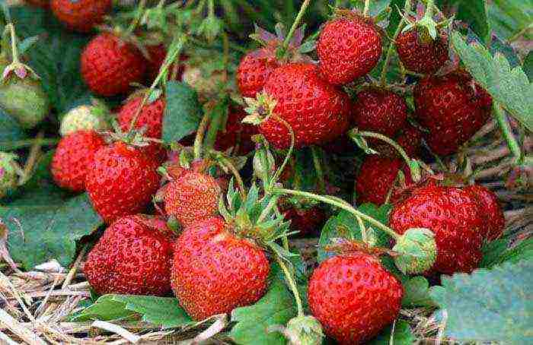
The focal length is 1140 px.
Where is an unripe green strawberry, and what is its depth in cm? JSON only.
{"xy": [84, 120], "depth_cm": 51.2}
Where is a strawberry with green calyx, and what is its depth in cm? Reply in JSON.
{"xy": [227, 256], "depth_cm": 38.4}
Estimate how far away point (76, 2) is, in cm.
56.8
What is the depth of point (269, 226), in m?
0.389
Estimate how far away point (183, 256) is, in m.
0.395
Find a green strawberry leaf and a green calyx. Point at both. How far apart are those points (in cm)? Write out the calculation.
Green strawberry leaf: pixel (134, 308), depth ≈ 39.1 cm
Green calyx: pixel (254, 216), depth ≈ 39.7 cm
Offset across the image ≈ 5.2 cm
Depth offset = 39.7 - 39.1 = 0.6 cm
Total distance = √(offset across the image² + depth offset²) = √(5.2² + 0.6²) = 5.2 cm
